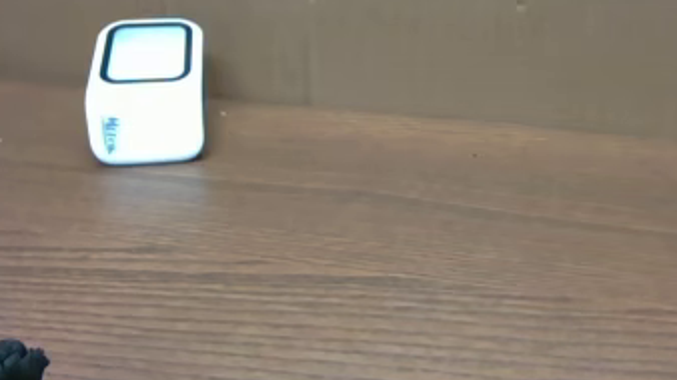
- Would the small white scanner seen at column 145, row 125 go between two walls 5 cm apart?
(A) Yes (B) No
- B
